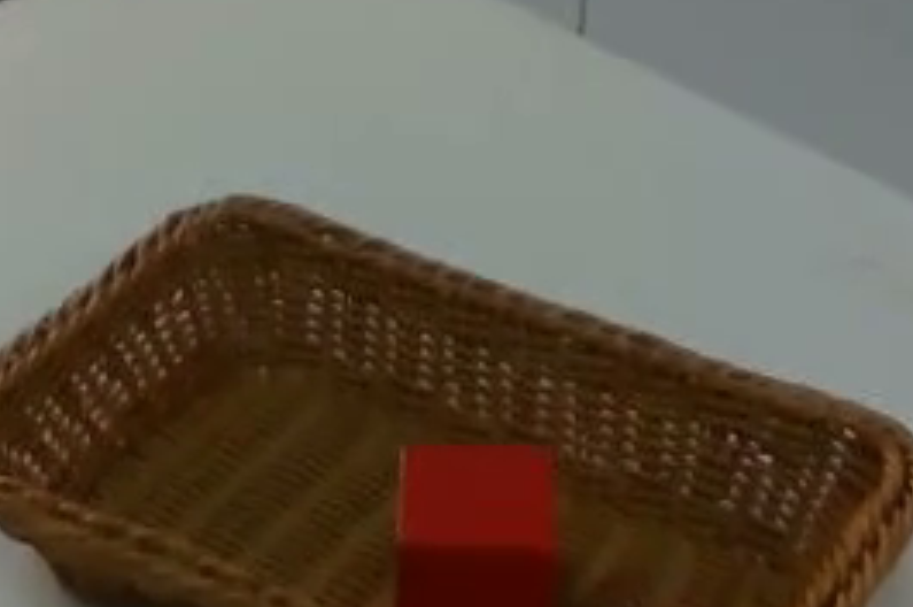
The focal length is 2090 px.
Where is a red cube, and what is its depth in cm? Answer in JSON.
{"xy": [480, 508], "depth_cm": 65.4}
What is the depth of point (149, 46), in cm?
103.9
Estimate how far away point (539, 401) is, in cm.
74.8
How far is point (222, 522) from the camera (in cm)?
73.8
